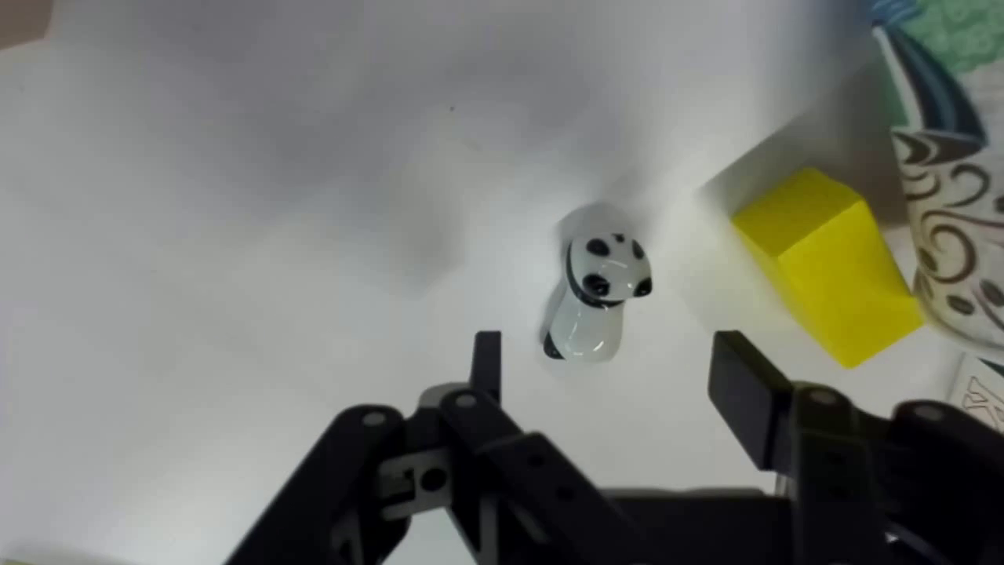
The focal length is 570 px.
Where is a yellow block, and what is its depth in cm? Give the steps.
Location: (838, 274)
Edges: (780, 185), (884, 349)
Apparent size = √((884 − 780)² + (349 − 185)²) = 194 px
True size ≈ 6.7 cm
Depth = focal length × true size / apparent size = 570 × 6.7 / 194 = 19.7 cm
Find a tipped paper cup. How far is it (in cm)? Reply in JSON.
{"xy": [953, 228], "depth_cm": 14.9}
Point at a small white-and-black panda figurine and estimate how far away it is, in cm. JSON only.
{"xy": [588, 315], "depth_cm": 19.5}
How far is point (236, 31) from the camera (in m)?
0.15
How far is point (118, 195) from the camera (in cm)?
16.5
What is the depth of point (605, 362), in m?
0.21
